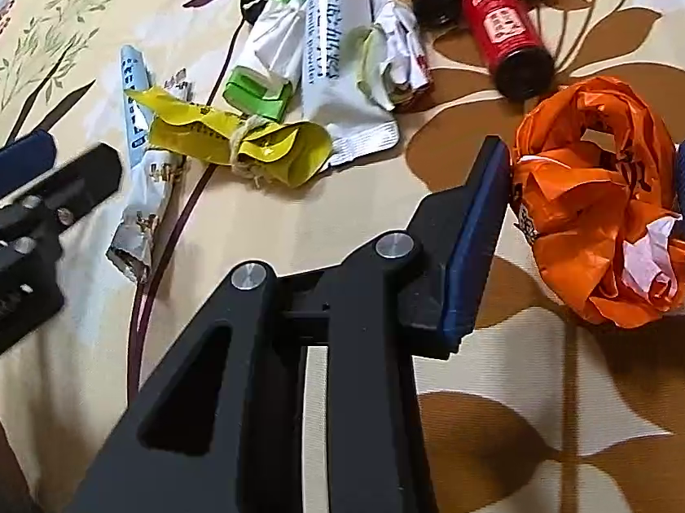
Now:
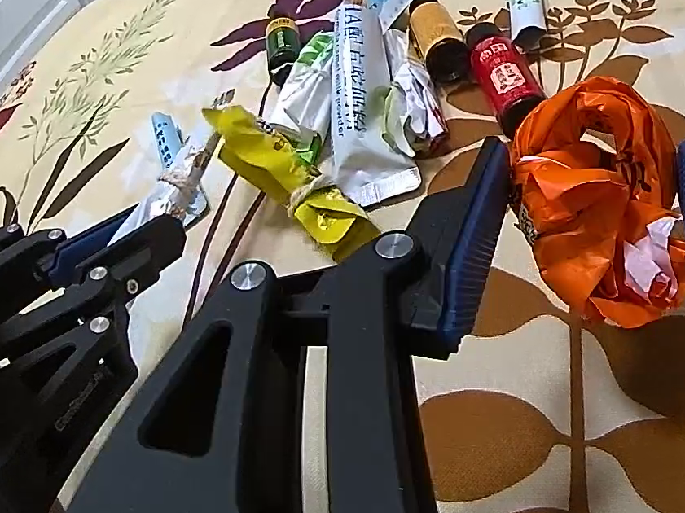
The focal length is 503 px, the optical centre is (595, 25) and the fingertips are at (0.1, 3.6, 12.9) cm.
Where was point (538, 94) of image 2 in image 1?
[538, 51]
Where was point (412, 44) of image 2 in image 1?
out of view
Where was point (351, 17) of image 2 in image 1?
out of view
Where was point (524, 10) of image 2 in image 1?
out of view
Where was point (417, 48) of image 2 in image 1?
out of view
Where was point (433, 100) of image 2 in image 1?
[418, 46]
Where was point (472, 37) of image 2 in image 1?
out of view
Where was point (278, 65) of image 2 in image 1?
[251, 0]
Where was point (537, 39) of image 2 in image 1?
out of view
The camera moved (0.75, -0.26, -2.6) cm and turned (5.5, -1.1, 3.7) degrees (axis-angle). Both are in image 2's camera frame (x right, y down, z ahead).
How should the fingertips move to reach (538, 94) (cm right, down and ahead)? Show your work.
Match in image 1: (538, 51)
Lens distortion: small
With the camera's turn undone = (538, 51) rotated by (-5.5, 1.1, -3.7) degrees = (551, 103)
Disparity in x = 551 - 538 = 13 px
Pixels from centre = 551 - 595 = -44 px
Depth = (focal length * move right - pixels from centre * move ahead) / disparity = (503 * 0.75 - (-44) * (-2.6)) / 13 = (377.25 - 114.4) / 13 = 262.85 / 13 = 20.2 cm
Right of the camera = (x - centre x) * depth / focal length = (538 - 595) * 20.2 / 503 = -2.3 cm
Down from the camera = (y - centre y) * depth / focal length = (94 - 25) * 20.2 / 503 = 2.8 cm
From the fingertips = (right, down, depth) - fingertips = (-2.3, 2.8, 20.2) - (0.1, 3.6, 12.9) = (-2.4, -0.8, 7.3) cm
Between the fingers? no
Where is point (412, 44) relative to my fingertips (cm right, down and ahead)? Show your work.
Match in image 1: out of view, so can't triangulate
Depth by eye ≈ 24.9 cm
Right of the camera ≈ -9.5 cm
Down from the camera ≈ 1.0 cm
From the fingertips = (right, down, depth) - fingertips = (-9.5, 1.0, 24.9) - (0.1, 3.6, 12.9) = (-9.6, -2.6, 12.0) cm
Between the fingers? no
